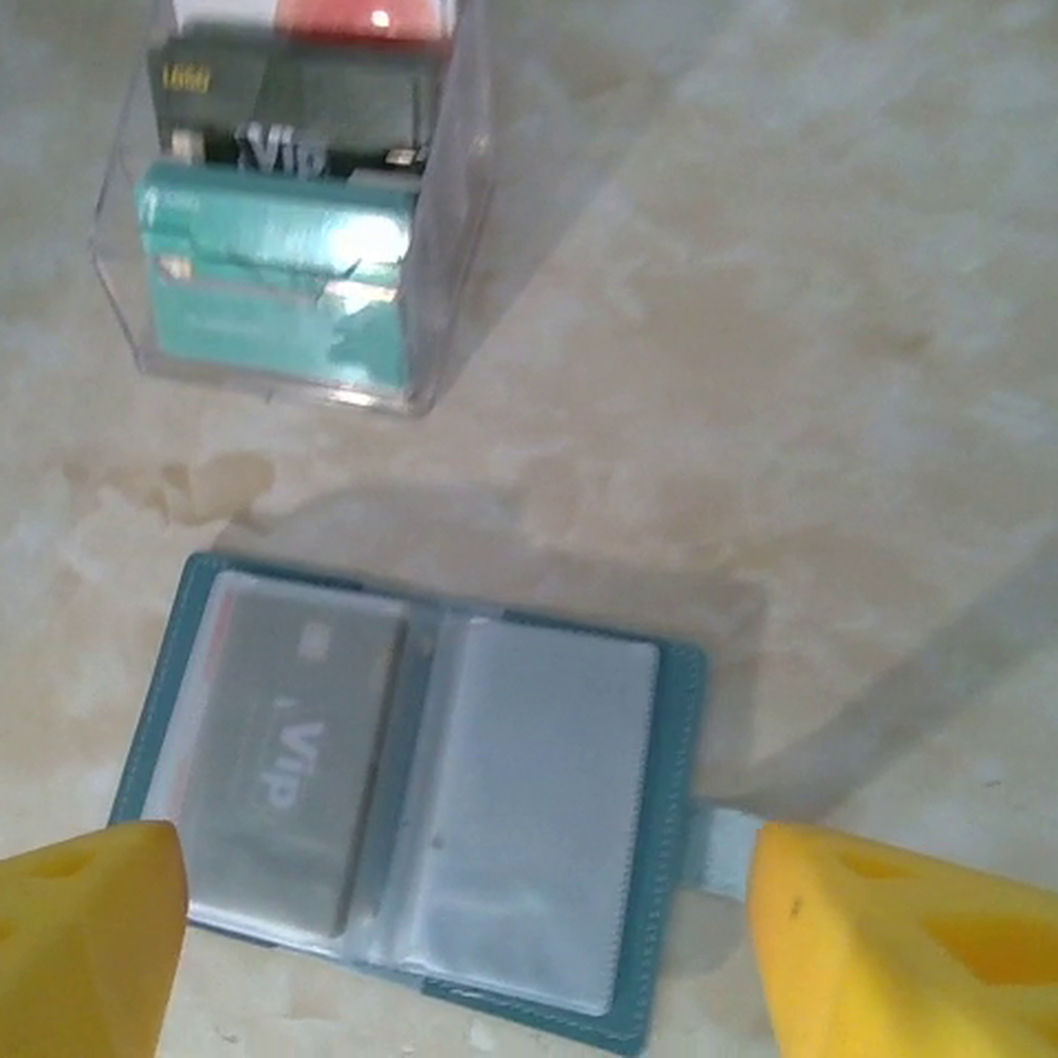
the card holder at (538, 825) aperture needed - 101 millimeters
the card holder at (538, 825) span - 157 millimeters
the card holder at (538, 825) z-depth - 229 millimeters
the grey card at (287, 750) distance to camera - 241 millimeters
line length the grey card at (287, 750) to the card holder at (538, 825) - 72 millimeters
